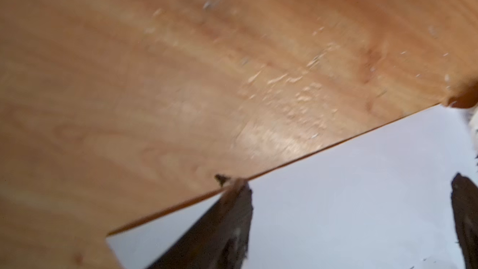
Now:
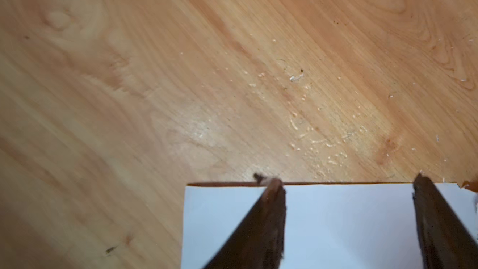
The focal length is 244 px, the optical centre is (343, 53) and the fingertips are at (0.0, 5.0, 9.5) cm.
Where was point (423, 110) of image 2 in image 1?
out of view
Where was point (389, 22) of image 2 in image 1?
out of view
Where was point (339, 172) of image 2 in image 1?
[316, 107]
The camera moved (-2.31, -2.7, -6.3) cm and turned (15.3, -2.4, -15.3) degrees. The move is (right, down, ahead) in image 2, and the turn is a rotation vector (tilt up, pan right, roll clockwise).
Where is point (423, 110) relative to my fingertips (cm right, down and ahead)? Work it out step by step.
Same point in image 1: out of view, so can't triangulate
Depth by eye ≈ 23.0 cm
Right of the camera ≈ 7.6 cm
Down from the camera ≈ 5.1 cm
Offset = (right, down, depth) - fingertips = (7.6, 5.1, 23.0) - (0.0, 5.0, 9.5) = (7.6, 0.1, 13.5) cm
Between the fingers? no
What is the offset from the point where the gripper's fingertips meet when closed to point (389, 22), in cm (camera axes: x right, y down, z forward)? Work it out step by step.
Same point in image 1: out of view, so can't triangulate
Depth by eye ≈ 22.3 cm
Right of the camera = (x - centre x) * depth / focal length = (389 - 343) * 22.3 / 244 = 4.2 cm
Down from the camera = (y - centre y) * depth / focal length = (22 - 53) * 22.3 / 244 = -2.8 cm
Offset = (right, down, depth) - fingertips = (4.2, -2.8, 22.3) - (0.0, 5.0, 9.5) = (4.2, -7.8, 12.8) cm
Between the fingers? no
